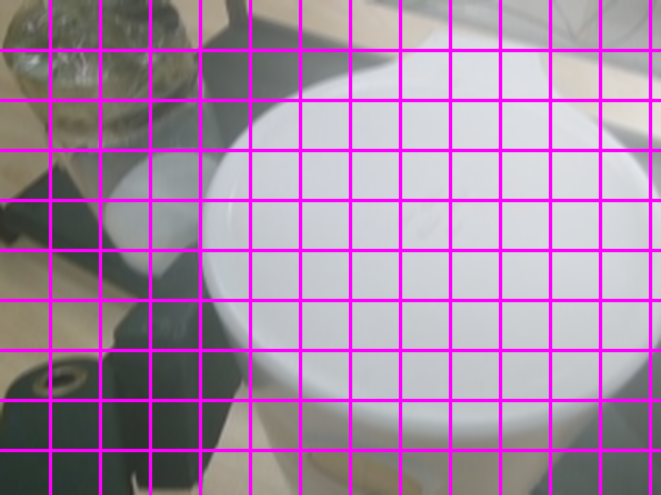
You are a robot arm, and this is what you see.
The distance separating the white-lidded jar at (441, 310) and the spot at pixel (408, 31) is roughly 367 mm.
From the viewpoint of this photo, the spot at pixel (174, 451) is 69 mm away.
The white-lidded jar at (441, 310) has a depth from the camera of 51 mm.
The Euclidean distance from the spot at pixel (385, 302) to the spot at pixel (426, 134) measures 23 mm.
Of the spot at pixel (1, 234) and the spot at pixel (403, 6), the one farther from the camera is the spot at pixel (403, 6).
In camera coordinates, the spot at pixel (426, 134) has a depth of 64 mm.
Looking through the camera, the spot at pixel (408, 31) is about 378 mm away.
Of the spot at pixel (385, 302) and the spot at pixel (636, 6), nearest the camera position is the spot at pixel (385, 302).
